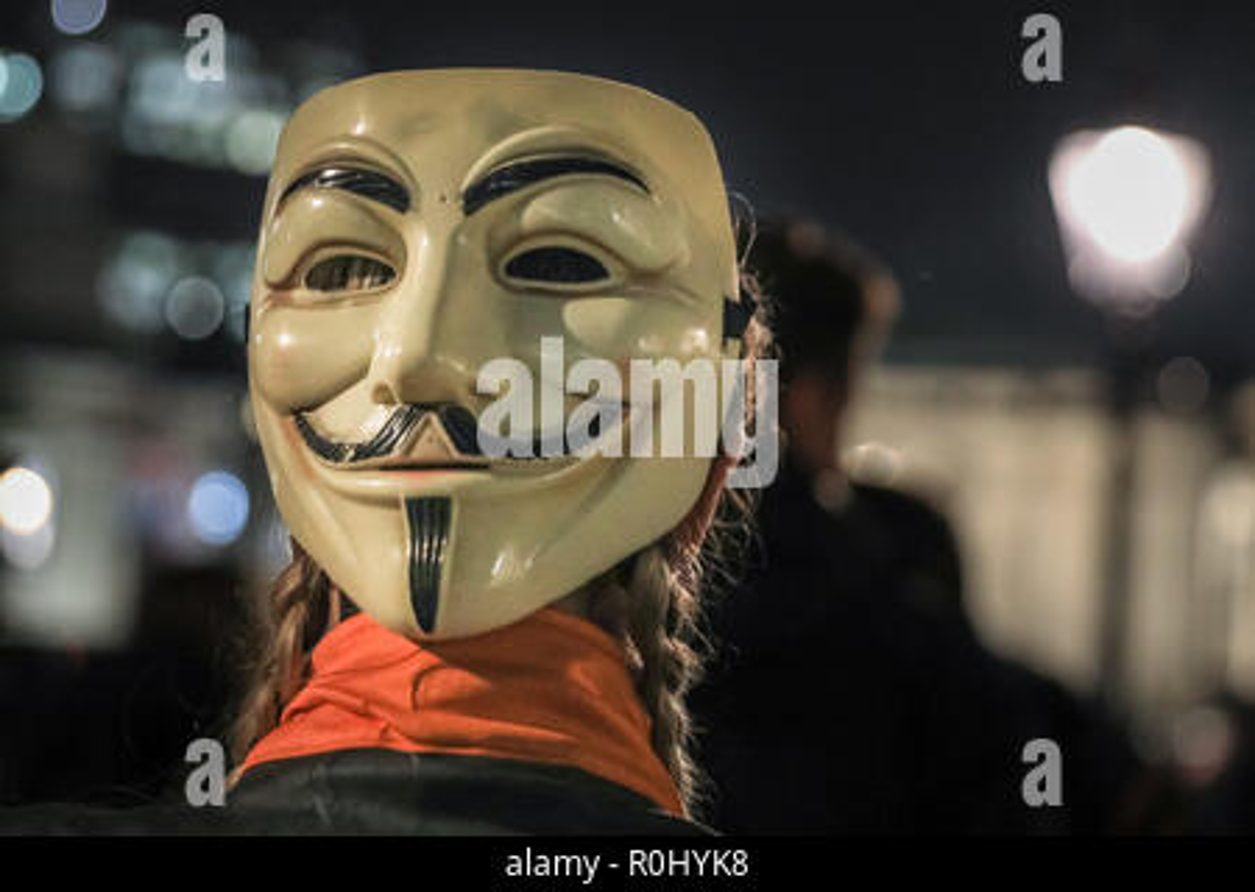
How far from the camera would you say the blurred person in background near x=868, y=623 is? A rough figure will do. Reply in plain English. In this image, the depth of the blurred person in background near x=868, y=623 is roughly 244 cm.
